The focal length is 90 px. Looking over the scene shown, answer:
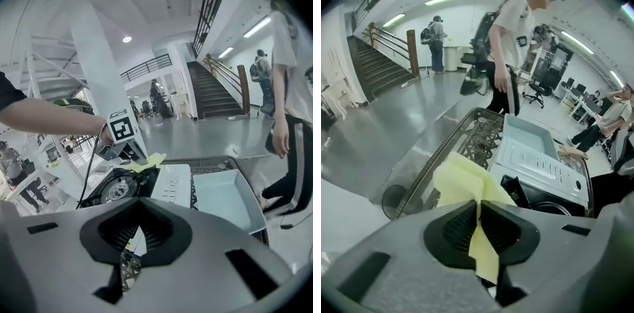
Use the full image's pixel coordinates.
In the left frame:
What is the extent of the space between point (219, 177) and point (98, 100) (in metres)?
0.96

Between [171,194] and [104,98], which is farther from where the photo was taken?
[104,98]

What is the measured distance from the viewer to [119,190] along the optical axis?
0.27 m

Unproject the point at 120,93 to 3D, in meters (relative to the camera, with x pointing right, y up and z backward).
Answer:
(-0.309, 0.584, -0.704)

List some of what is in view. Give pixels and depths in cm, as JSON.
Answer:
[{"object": "burner", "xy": [111, 187], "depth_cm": 28.2}]

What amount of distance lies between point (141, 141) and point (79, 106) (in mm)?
712

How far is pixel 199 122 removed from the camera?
234.3 centimetres

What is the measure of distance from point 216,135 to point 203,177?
1.74 metres

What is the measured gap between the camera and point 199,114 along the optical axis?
232.7cm

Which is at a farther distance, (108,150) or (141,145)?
(141,145)

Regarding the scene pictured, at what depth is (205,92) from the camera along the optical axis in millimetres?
2494

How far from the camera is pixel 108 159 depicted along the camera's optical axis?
0.904 feet

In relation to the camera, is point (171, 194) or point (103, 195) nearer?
point (171, 194)

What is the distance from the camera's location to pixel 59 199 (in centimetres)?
112.8

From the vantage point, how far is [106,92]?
600 millimetres

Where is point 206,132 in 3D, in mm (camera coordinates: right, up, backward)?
(1047, 490, -1834)

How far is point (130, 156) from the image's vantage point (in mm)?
283

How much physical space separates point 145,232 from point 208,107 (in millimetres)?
3052
